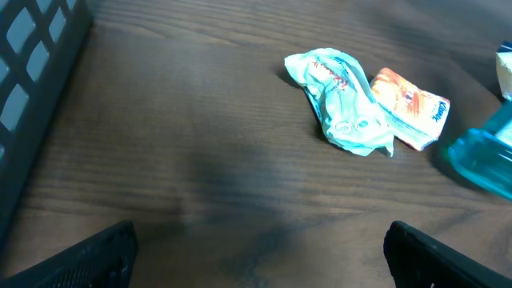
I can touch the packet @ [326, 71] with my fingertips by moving 6.0 cm to the right, 3.0 cm up and 16.0 cm forward.
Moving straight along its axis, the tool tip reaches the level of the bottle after 11.4 cm.
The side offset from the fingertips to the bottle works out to 18.1 cm to the right.
